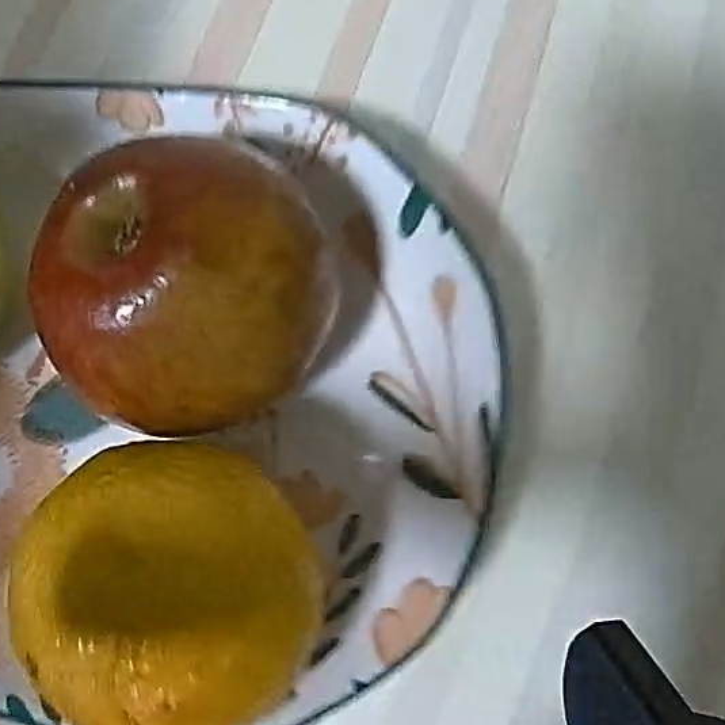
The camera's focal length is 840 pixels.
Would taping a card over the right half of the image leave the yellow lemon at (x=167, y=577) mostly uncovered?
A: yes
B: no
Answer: A
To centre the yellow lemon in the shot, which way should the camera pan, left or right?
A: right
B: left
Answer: B
